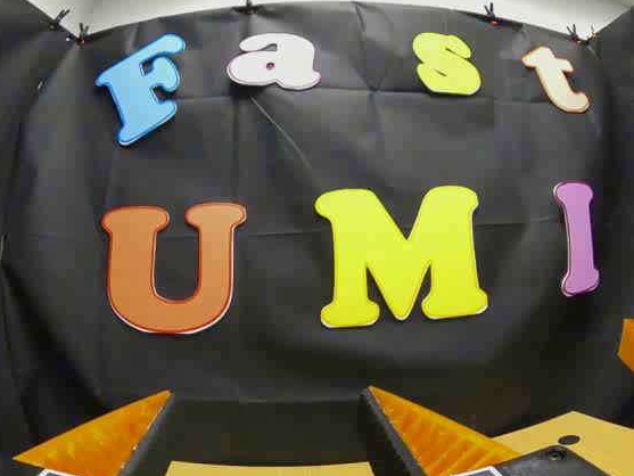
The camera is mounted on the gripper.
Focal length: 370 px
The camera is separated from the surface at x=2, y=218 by 25.5 inches.
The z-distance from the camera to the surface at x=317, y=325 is 26.7 inches.
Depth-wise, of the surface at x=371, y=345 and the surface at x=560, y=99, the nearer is the surface at x=371, y=345.
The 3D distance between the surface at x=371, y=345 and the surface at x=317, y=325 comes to 4.5 inches.
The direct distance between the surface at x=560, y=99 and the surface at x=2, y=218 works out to 64.9 inches.
